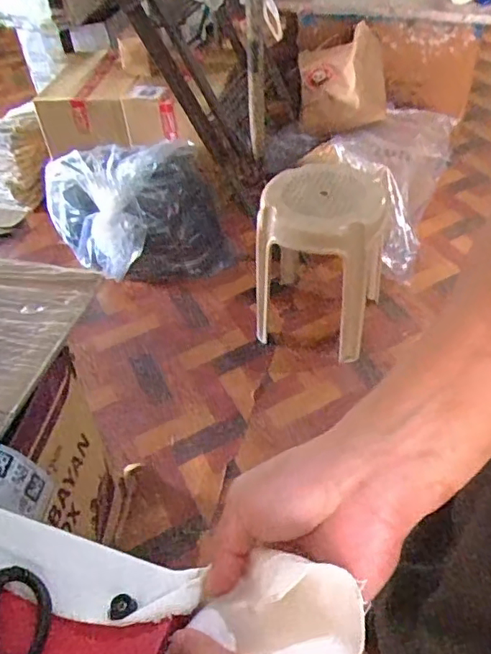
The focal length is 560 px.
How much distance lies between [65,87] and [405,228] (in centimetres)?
126.7

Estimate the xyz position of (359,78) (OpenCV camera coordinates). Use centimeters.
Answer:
(38.3, -83.2, 187.3)

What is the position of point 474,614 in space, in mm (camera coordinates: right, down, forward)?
(135, 169, 326)

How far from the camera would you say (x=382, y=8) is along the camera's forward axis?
6.292 ft

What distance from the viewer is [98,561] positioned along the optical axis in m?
0.32

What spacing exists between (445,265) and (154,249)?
94.9cm

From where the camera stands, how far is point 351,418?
0.30m

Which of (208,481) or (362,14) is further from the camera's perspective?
(362,14)

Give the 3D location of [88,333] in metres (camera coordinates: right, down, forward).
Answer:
(-0.477, 0.019, 1.697)

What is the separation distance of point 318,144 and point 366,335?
29.56 inches

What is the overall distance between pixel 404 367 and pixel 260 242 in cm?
111.7

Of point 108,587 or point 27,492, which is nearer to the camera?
point 108,587

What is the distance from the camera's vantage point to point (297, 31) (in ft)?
6.36

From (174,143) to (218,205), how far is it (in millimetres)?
238

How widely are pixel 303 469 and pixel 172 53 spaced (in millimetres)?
1707

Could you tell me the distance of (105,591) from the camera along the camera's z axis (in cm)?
30.9

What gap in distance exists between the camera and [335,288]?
1934 mm

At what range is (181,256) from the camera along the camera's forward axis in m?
1.76

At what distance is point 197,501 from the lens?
4.287 ft

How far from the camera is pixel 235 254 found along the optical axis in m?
1.88

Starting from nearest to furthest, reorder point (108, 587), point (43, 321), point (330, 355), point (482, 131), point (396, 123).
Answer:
point (108, 587) < point (43, 321) < point (330, 355) < point (396, 123) < point (482, 131)

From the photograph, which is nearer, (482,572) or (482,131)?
(482,572)

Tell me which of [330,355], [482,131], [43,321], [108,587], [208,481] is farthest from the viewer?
[482,131]
